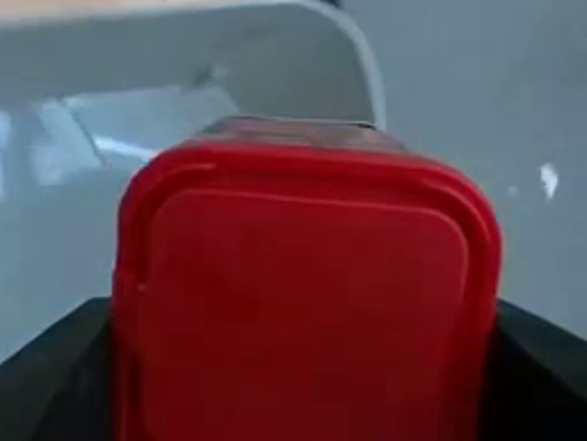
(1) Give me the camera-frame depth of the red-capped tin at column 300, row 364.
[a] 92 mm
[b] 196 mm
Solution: [a]
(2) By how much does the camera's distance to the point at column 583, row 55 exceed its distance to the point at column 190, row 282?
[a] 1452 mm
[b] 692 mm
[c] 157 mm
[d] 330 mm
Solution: [a]
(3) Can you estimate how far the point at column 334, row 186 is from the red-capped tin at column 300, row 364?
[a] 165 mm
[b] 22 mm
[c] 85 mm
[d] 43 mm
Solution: [b]
